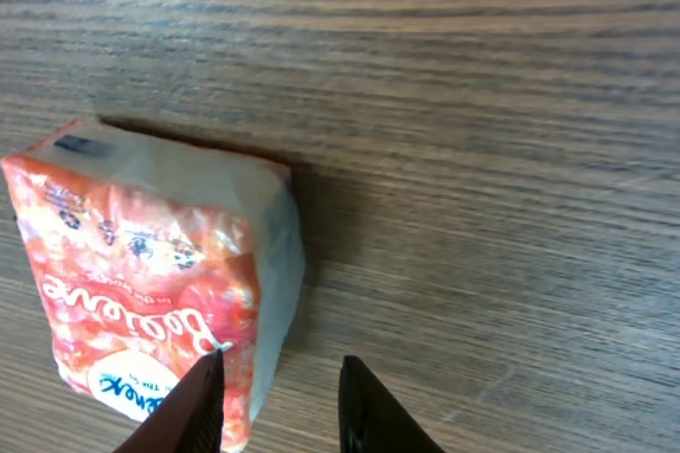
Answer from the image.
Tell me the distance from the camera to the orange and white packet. 3.4 inches
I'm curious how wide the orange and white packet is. 2.4 inches
